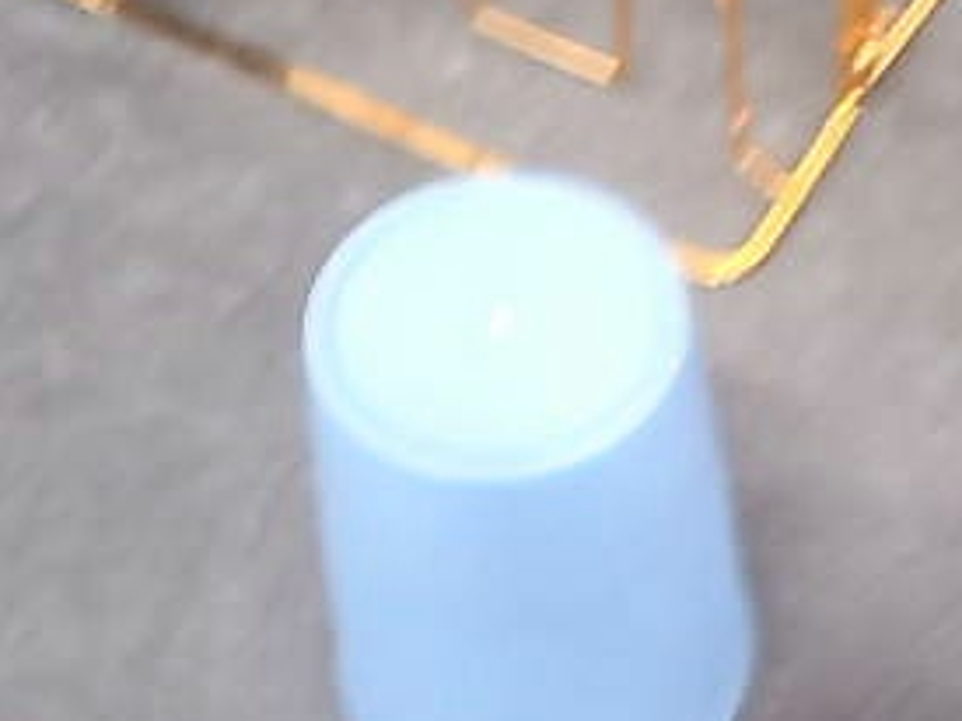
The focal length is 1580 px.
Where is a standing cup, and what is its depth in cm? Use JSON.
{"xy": [515, 502], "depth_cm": 22.1}
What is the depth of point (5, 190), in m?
0.384
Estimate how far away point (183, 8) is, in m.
0.417
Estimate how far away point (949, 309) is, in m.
0.360
